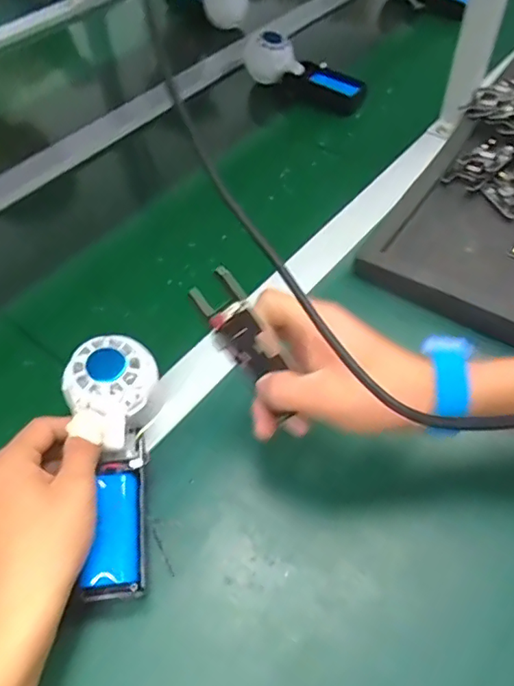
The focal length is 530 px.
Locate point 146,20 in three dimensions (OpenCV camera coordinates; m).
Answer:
(-0.196, -0.570, 0.950)

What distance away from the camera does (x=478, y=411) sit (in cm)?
29.8

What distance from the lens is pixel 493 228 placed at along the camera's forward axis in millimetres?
515

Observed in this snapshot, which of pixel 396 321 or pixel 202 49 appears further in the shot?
pixel 202 49

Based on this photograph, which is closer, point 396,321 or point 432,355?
point 432,355

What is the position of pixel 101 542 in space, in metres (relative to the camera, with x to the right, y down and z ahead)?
(-0.096, 0.124, 0.328)

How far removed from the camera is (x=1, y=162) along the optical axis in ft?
3.865

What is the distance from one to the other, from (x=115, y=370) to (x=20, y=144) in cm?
99.9

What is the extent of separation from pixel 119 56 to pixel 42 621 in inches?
39.17

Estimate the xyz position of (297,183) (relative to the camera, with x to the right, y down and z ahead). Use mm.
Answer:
(45, -177, 591)

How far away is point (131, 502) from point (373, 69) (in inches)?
36.48

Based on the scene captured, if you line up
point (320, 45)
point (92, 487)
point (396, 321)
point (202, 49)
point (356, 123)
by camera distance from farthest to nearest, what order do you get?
point (320, 45) → point (202, 49) → point (356, 123) → point (396, 321) → point (92, 487)

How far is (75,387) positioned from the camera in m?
0.360

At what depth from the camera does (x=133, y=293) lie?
511mm

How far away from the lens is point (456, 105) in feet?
1.970

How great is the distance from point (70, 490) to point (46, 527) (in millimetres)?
23

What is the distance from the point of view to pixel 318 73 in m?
0.687

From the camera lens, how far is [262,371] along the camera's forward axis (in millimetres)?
332

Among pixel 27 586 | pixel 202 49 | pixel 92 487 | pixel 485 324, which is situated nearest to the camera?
pixel 27 586

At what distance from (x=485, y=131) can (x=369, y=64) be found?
0.483m

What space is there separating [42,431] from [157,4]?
0.868 m

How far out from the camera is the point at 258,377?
1.103ft

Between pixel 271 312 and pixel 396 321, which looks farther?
pixel 396 321
